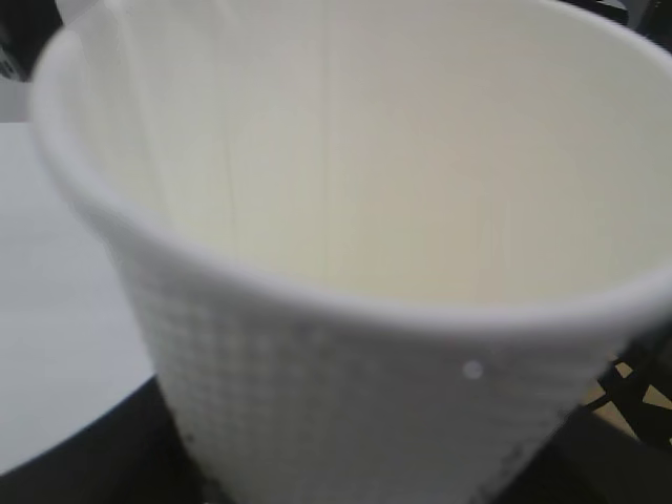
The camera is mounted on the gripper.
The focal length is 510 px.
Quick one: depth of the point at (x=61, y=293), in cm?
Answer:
39.7 cm
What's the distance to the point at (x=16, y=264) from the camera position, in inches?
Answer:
16.5 in
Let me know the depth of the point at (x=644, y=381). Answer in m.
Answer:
0.358 m
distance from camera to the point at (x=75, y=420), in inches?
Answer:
12.3 in
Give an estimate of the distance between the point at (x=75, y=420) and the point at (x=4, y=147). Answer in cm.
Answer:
38.6 cm
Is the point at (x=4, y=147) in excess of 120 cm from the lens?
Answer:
nope
